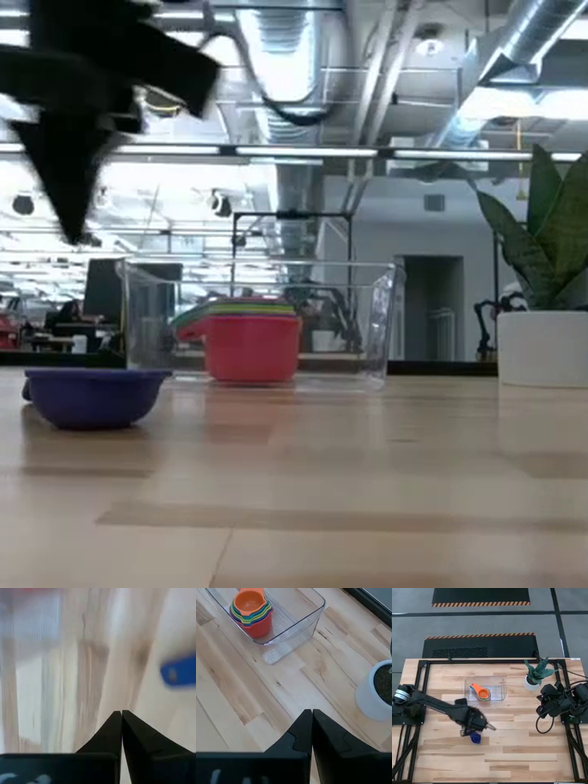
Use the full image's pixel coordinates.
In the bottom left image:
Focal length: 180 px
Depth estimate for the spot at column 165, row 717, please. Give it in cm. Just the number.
20.0
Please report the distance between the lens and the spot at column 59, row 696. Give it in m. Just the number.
0.243
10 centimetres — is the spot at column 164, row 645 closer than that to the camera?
no
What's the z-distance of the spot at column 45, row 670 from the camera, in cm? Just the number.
23.7
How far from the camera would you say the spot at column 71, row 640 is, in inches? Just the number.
8.2
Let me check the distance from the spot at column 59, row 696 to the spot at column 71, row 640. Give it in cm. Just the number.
7.8
